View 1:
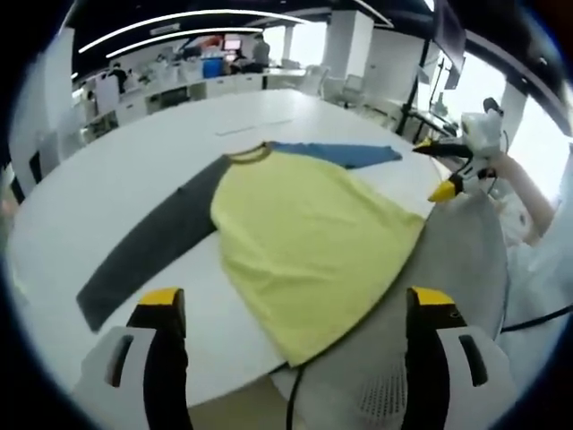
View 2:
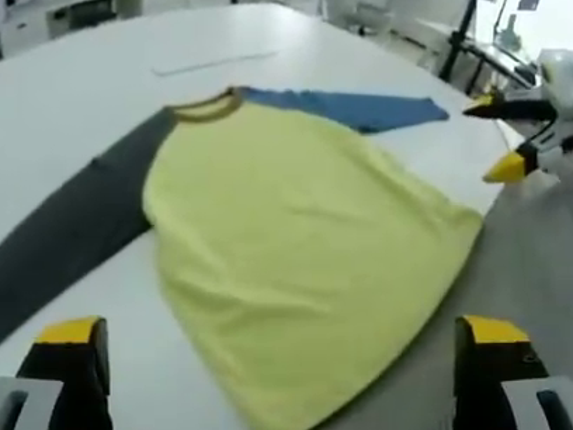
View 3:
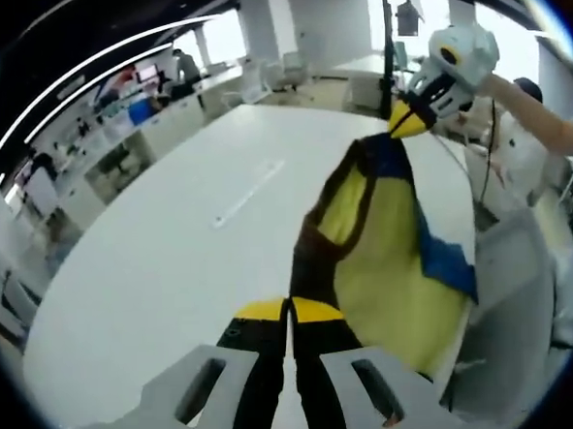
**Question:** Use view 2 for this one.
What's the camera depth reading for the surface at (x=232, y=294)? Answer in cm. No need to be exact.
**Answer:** Roughly 24 centimetres.

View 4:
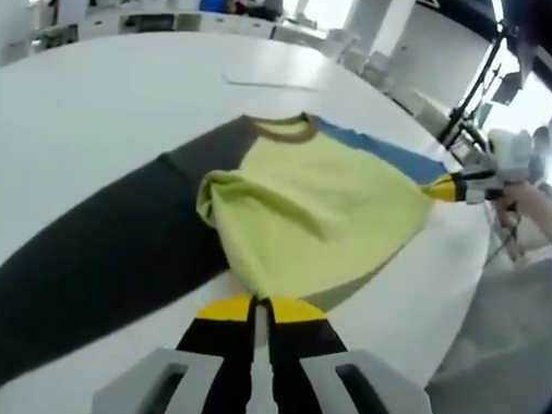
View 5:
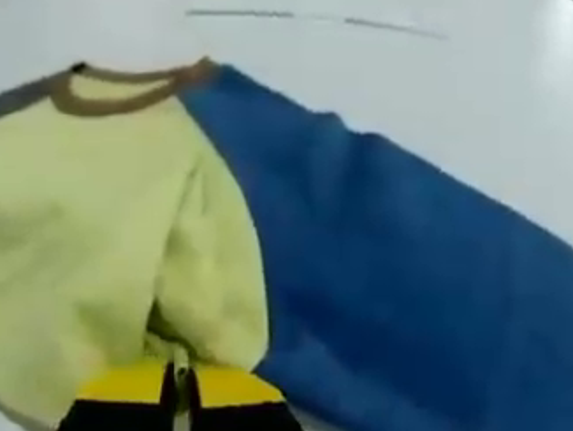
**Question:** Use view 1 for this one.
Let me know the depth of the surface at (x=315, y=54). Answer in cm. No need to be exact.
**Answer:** Roughly 392 centimetres.

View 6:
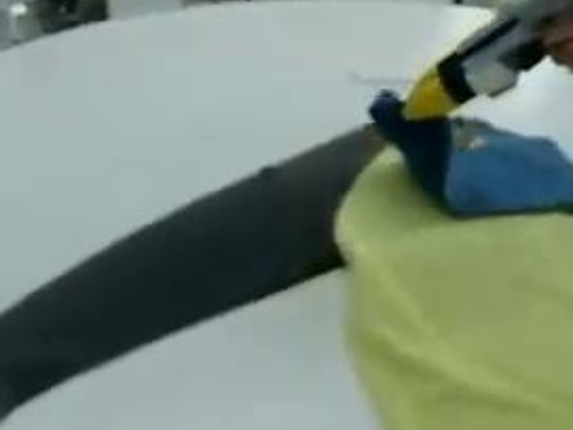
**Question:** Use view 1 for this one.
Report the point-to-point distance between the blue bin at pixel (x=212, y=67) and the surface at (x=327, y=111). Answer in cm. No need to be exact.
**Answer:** Roughly 198 centimetres.

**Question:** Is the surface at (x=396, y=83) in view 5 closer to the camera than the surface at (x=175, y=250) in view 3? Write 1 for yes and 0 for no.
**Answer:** 1

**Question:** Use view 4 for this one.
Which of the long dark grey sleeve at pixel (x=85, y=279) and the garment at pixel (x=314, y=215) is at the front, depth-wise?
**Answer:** The long dark grey sleeve.

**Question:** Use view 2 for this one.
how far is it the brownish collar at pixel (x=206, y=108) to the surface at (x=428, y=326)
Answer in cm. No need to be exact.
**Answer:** Roughly 42 centimetres.

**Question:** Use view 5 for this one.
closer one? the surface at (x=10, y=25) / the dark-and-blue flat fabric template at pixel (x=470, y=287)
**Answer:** The dark-and-blue flat fabric template at pixel (x=470, y=287).

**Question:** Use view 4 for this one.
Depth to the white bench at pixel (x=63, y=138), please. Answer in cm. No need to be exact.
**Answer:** Roughly 20 centimetres.

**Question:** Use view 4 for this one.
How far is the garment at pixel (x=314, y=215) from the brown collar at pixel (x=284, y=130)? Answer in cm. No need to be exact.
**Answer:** Roughly 18 centimetres.

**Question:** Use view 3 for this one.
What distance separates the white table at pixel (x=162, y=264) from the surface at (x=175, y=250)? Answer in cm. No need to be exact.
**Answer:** Roughly 5 centimetres.

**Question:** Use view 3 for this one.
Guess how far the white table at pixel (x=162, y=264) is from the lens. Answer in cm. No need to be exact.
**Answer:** Roughly 42 centimetres.

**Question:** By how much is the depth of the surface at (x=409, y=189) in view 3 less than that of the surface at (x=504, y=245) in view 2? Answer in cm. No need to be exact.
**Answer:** 9 centimetres.

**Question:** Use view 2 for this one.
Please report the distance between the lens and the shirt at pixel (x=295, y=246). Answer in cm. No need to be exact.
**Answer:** Roughly 29 centimetres.

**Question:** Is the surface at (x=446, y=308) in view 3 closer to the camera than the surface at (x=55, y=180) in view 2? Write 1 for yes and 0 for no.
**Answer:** 1

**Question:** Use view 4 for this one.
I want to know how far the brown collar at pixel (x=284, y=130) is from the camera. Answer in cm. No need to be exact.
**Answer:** Roughly 34 centimetres.

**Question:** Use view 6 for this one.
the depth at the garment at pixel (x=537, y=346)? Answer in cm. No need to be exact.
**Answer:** Roughly 27 centimetres.

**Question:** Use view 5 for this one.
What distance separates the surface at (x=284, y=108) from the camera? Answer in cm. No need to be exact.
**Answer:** Roughly 22 centimetres.

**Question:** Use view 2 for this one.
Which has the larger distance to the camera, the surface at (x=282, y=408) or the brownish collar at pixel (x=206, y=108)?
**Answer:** The brownish collar at pixel (x=206, y=108).

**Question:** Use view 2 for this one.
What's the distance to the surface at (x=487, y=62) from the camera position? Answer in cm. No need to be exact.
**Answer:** Roughly 68 centimetres.

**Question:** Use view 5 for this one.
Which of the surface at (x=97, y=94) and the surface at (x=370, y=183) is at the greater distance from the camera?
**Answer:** The surface at (x=97, y=94).

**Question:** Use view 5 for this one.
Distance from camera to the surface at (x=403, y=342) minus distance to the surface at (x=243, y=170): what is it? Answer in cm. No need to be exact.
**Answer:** Roughly -6 centimetres.

